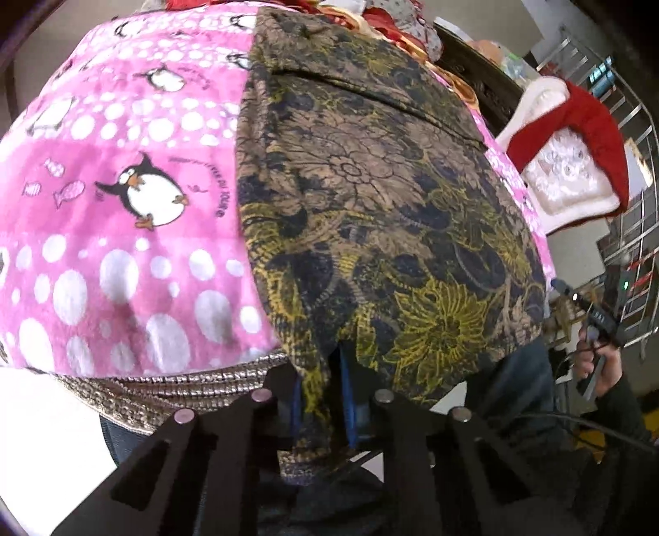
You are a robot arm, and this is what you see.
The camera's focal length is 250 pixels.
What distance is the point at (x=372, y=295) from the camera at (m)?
Approx. 0.136 m.
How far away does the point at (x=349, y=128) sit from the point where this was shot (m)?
Approx. 0.197 m.
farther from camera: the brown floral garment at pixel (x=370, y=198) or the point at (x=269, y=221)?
The brown floral garment at pixel (x=370, y=198).
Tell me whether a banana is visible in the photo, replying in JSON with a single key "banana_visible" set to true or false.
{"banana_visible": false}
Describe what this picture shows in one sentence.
A black gripper is at a dark brown and yellow floral cloth draped over pink polka-dot fabric with penguins, while a person's hand holds a dark device at the right.
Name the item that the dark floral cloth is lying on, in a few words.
the pink penguin-print fabric
